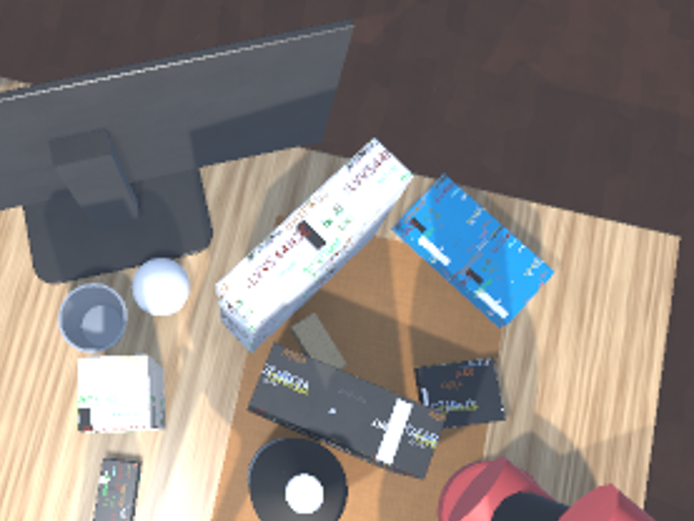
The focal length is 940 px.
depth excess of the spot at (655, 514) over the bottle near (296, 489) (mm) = 1078
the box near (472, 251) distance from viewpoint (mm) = 1118
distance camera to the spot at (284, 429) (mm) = 1096
